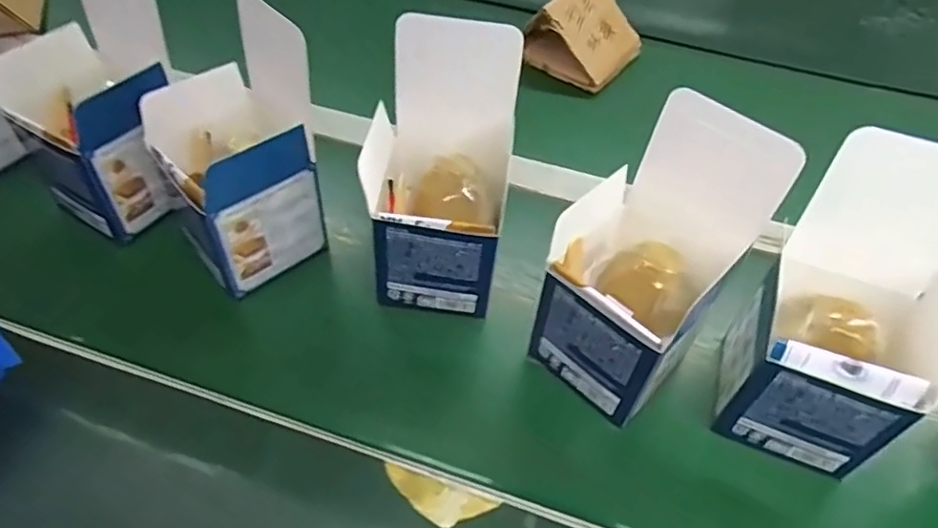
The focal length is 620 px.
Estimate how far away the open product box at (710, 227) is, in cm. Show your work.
Edges: (734, 110), (562, 380)
Physical size ≈ 19.3 cm
Apparent size = sqrt((734 - 562)^2 + (380 - 110)^2) = 320 px
Depth = focal length * physical size / apparent size = 620 * 19.3 / 320 = 37.4 cm
